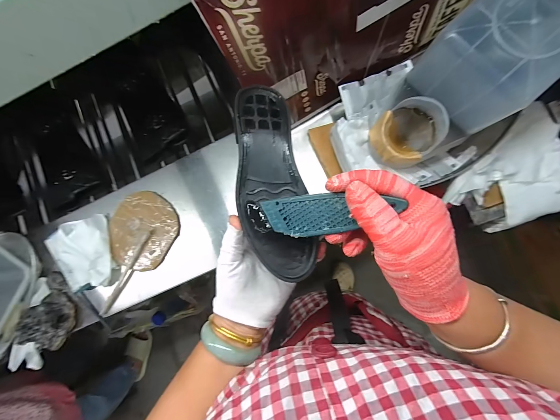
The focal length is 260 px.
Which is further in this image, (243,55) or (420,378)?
(243,55)

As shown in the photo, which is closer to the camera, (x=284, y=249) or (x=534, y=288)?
(x=284, y=249)

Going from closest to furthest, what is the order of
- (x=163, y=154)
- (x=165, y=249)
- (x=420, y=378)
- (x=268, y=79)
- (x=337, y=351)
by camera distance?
(x=420, y=378), (x=337, y=351), (x=268, y=79), (x=165, y=249), (x=163, y=154)

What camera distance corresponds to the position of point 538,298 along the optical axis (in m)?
0.91

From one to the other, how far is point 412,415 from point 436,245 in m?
0.12

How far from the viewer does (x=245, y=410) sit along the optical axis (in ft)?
0.66

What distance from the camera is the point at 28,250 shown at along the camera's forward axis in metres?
0.54

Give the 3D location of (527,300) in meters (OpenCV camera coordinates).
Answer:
(0.876, 0.319, 0.942)

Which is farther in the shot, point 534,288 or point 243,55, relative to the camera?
point 534,288

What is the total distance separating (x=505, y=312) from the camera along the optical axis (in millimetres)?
217

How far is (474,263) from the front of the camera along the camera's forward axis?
1065 mm

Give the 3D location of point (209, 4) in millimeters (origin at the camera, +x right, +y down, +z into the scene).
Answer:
(-71, -206, 250)

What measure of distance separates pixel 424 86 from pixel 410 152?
9.7 cm

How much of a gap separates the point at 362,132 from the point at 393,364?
358mm

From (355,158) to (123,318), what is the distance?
0.94 meters

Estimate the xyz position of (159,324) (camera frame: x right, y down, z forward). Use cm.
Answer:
(-38.9, 37.1, 82.8)

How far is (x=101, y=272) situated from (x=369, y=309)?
0.51 meters

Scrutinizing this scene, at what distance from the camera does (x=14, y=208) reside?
0.60 meters

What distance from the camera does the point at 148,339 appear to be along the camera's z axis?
1.21m

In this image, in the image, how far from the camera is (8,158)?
0.54m

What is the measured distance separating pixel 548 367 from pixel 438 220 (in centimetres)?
15.6

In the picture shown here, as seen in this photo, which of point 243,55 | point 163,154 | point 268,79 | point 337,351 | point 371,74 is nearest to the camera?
point 337,351

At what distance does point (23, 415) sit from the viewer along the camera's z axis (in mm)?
797
